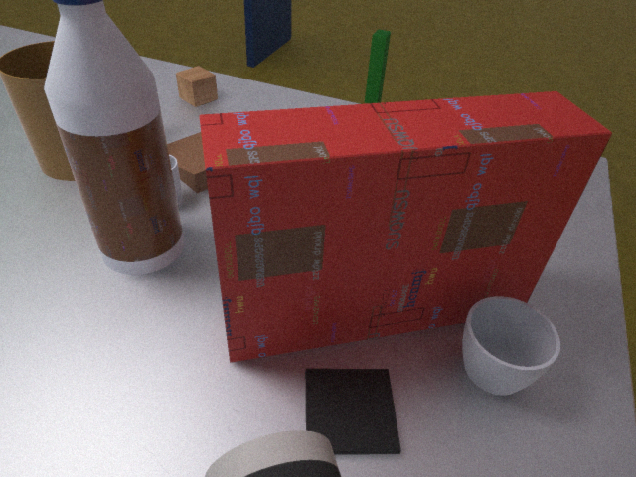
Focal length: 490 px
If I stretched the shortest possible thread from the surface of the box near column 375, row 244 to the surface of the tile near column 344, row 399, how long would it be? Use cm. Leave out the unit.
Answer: 1.8
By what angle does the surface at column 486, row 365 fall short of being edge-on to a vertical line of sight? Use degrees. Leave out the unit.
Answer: 6
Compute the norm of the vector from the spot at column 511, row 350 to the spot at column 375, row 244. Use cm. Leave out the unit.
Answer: 14.4
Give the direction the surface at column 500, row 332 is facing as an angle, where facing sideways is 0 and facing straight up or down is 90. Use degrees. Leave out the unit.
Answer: 15
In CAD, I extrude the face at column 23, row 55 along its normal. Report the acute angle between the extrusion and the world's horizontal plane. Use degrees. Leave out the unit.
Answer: 1
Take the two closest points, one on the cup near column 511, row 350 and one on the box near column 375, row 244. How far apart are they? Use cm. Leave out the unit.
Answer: 1.3
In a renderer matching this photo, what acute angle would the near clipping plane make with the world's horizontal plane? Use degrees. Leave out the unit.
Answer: 48
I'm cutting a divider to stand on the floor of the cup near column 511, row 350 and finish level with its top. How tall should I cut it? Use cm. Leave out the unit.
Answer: 3.9
